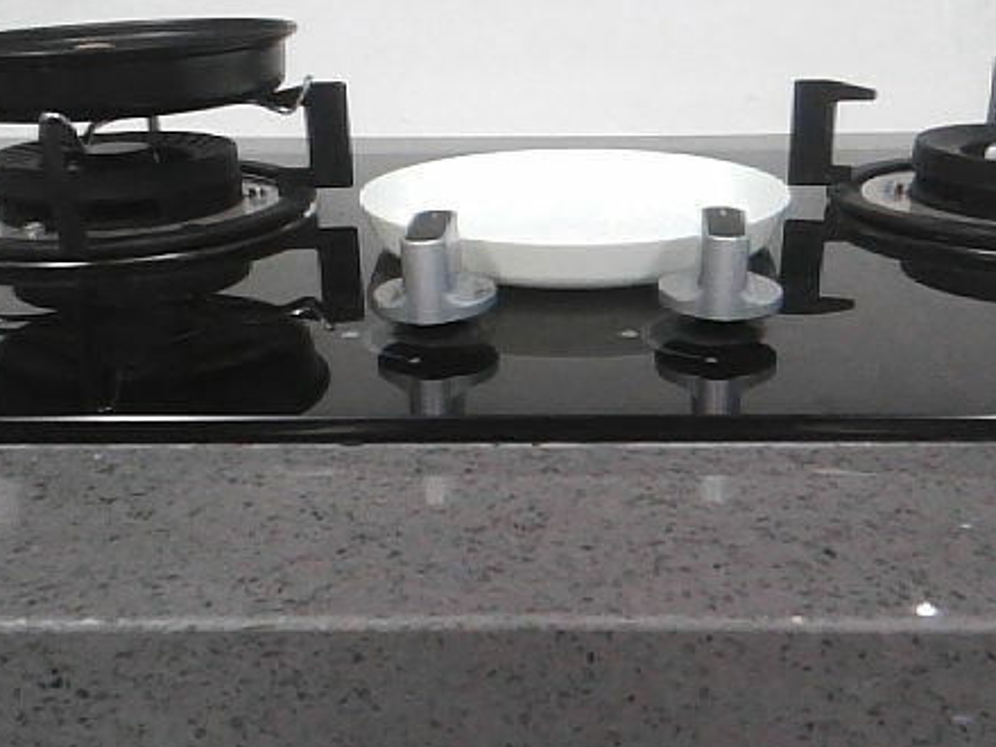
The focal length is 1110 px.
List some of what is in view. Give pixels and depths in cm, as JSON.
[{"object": "black frying pan", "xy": [218, 66], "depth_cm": 46.1}, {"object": "white round plate", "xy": [571, 218], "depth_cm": 27.1}, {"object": "black glass gas cooktop", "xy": [709, 349], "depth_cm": 35.6}]
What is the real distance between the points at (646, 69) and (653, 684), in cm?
61.2
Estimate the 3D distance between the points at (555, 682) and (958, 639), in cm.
8.5
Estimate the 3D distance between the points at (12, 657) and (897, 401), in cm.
72.7
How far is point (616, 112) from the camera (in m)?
0.779
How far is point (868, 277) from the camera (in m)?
0.817
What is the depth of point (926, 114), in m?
0.778
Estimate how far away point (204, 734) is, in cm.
24.5
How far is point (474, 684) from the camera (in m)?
0.239
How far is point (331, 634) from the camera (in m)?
0.236
